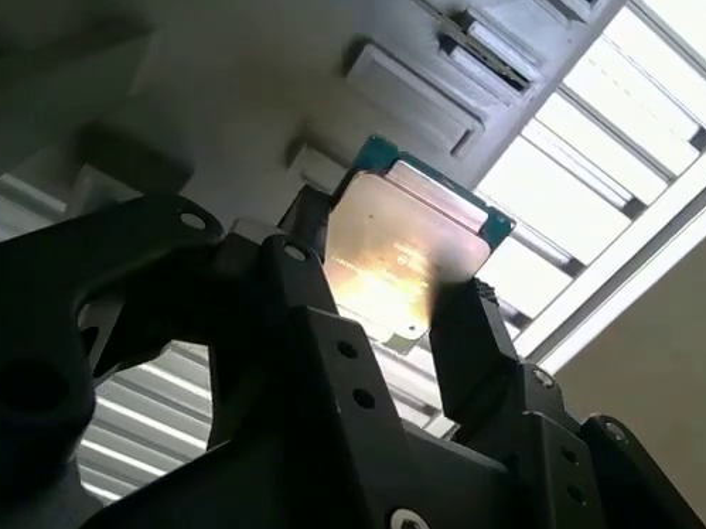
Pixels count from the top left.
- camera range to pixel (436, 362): 143 millimeters.
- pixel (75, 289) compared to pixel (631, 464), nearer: Pixel (75, 289).
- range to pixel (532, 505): 79 millimeters.
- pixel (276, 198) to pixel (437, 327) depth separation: 105 millimeters.
